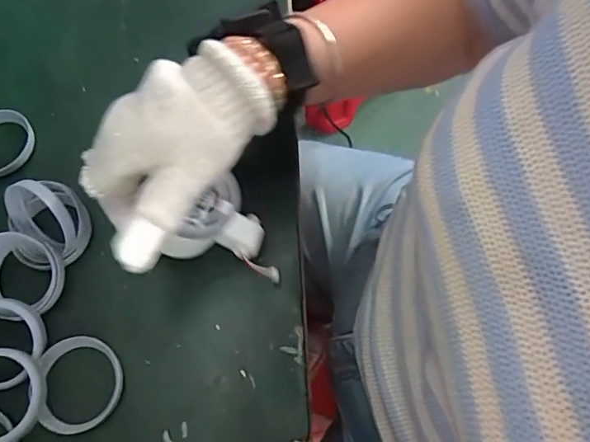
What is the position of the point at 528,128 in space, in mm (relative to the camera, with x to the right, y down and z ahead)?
(96, -39, 218)

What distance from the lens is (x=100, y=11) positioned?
432 millimetres

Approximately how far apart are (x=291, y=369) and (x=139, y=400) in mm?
100

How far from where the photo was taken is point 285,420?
1.014ft

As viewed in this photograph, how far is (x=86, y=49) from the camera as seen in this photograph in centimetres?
41.7

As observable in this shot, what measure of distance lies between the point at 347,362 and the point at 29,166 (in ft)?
1.02

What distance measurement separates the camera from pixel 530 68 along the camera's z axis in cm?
22.1

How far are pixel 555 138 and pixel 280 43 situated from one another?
0.16 meters

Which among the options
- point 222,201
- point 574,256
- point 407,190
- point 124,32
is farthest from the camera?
point 124,32

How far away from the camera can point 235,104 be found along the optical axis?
0.904 ft

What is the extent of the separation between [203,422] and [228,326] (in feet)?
0.20

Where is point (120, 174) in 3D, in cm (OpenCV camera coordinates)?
(-10.5, -2.8, 28.3)

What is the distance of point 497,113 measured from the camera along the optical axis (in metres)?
0.23

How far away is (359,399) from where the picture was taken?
0.42m

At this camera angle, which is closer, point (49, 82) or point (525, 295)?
point (525, 295)

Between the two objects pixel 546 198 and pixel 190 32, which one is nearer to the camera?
pixel 546 198

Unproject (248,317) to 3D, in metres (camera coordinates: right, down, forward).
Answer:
(-0.032, 0.066, 0.332)

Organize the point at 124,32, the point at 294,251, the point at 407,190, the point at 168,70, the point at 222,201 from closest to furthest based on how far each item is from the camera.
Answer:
1. the point at 168,70
2. the point at 222,201
3. the point at 294,251
4. the point at 407,190
5. the point at 124,32

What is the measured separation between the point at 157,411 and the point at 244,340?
0.234ft

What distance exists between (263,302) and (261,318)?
11 millimetres

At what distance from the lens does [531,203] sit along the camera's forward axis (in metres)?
0.22

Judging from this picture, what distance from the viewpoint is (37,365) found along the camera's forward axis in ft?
1.00

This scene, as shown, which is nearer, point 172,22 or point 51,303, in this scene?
point 51,303
